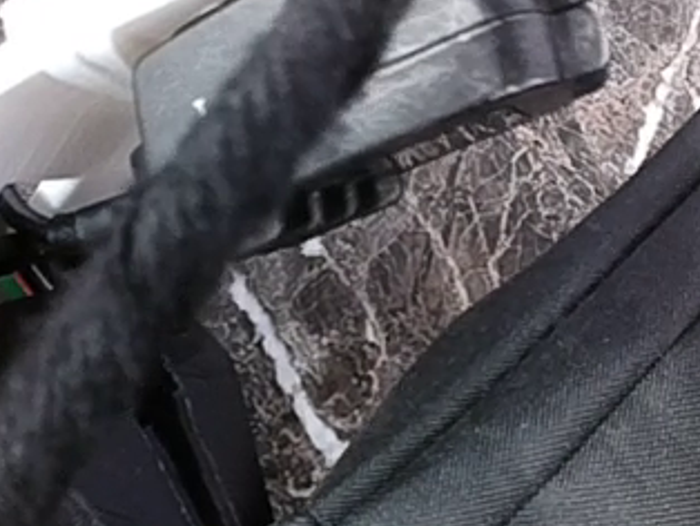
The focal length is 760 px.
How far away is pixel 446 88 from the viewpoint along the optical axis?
69mm

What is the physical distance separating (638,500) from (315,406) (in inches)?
4.40

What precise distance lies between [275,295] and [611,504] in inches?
5.09

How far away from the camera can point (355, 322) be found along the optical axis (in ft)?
0.703

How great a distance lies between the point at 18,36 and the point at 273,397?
144mm

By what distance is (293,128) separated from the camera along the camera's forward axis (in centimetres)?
4.0

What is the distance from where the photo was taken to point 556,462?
0.366ft

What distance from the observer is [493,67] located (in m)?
0.066

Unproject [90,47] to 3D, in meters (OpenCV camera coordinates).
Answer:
(-0.028, -0.024, 0.079)

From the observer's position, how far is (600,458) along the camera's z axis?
4.39 inches

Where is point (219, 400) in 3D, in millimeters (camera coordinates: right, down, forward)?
(-21, 22, 121)

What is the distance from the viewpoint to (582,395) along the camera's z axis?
4.51 inches

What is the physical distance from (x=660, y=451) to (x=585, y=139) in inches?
5.67

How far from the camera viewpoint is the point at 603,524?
0.352 feet

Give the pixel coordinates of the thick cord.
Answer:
[114, 304]

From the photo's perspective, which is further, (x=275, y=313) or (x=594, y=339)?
(x=275, y=313)

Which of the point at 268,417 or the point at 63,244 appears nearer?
the point at 63,244

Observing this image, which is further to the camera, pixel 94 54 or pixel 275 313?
pixel 275 313
